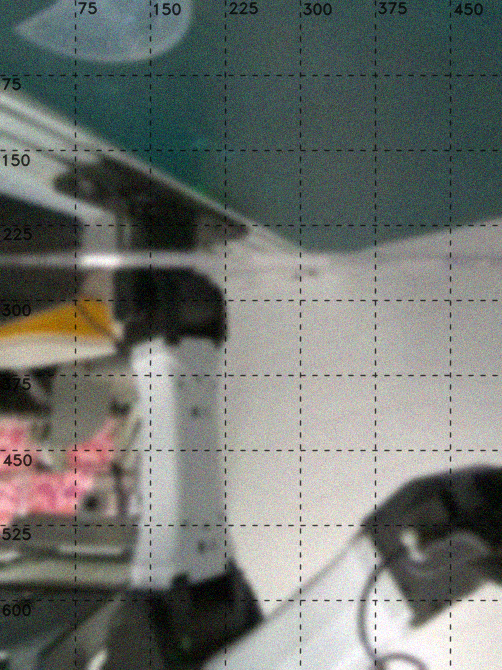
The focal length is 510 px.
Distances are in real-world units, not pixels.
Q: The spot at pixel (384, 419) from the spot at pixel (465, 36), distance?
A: 515 mm.
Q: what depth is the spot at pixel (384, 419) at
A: 704 mm.
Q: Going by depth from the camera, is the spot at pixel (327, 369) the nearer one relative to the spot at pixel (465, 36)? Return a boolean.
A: False
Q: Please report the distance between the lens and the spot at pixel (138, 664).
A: 417 mm.
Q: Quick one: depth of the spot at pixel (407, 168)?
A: 459 mm.
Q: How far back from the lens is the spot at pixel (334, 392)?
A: 754 mm.
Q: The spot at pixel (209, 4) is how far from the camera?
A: 274 mm.
